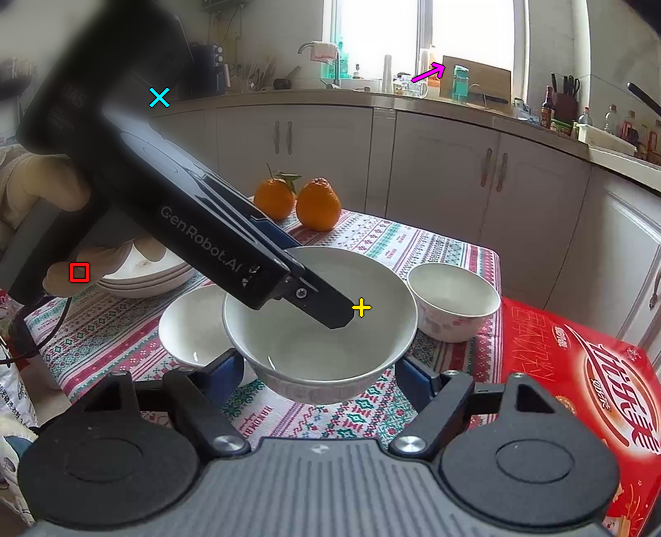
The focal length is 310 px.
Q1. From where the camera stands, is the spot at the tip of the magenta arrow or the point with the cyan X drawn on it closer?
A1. The point with the cyan X drawn on it

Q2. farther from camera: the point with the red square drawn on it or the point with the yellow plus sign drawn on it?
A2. The point with the yellow plus sign drawn on it

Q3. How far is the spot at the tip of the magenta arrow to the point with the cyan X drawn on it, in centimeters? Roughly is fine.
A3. 149 centimeters

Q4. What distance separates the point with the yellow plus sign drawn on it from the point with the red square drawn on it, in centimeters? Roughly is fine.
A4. 17 centimeters

